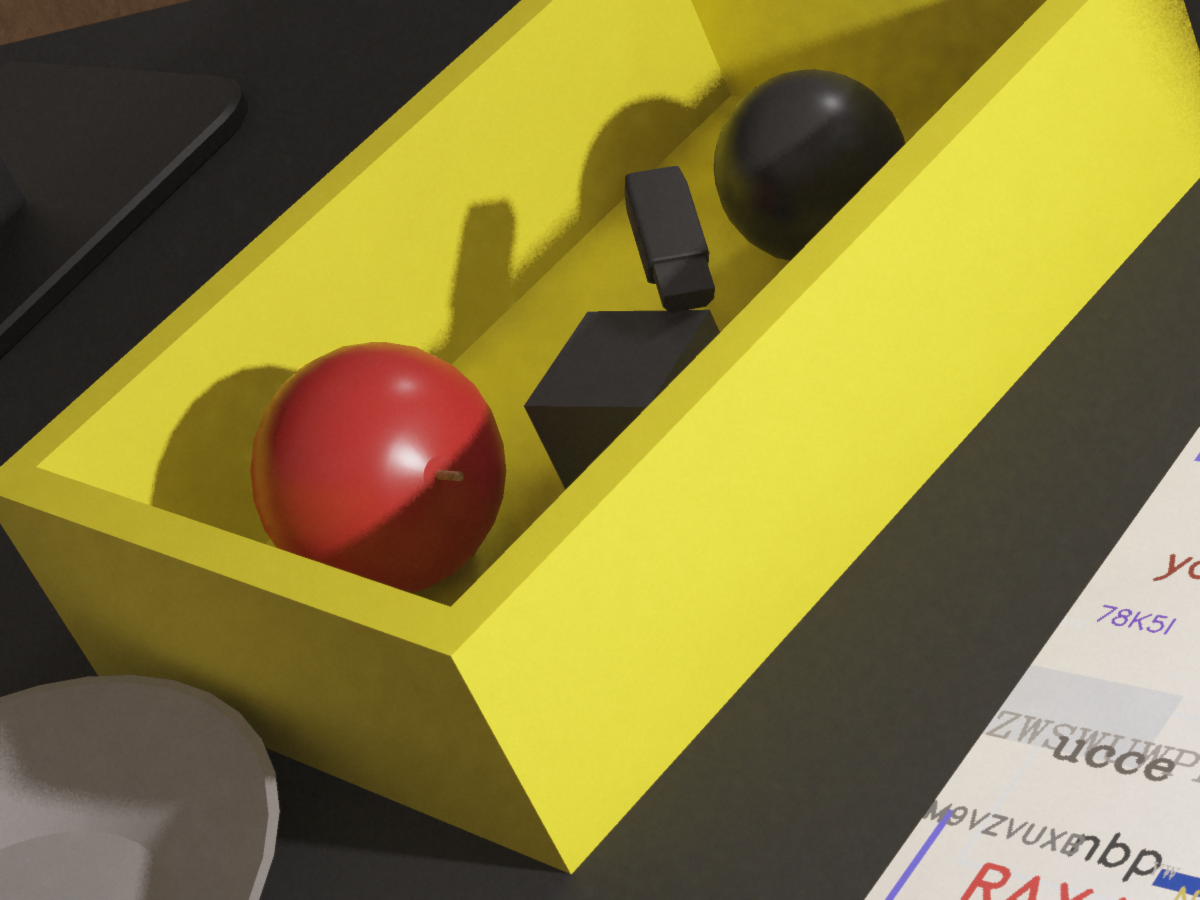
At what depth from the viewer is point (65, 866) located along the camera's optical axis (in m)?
0.819

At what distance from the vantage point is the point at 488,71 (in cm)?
93.1

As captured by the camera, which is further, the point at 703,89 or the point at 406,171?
the point at 703,89

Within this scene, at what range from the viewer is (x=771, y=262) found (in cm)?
92.0

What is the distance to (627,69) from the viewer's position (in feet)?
3.187

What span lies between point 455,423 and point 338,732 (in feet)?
0.302

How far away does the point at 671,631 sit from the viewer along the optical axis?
757 mm

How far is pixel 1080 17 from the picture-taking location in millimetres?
824

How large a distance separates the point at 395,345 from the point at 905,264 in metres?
0.145

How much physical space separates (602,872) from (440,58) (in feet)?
1.462

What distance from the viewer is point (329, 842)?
792 mm

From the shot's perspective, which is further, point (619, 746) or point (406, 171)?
point (406, 171)

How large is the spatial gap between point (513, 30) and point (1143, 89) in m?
0.200

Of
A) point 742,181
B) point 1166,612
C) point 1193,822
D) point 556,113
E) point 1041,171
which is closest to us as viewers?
point 1193,822

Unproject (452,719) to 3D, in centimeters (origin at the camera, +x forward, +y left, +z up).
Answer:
(73.2, 3.5, -6.4)

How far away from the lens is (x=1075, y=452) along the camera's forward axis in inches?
31.52

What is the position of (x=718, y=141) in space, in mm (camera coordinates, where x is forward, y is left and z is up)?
(895, -35, 90)
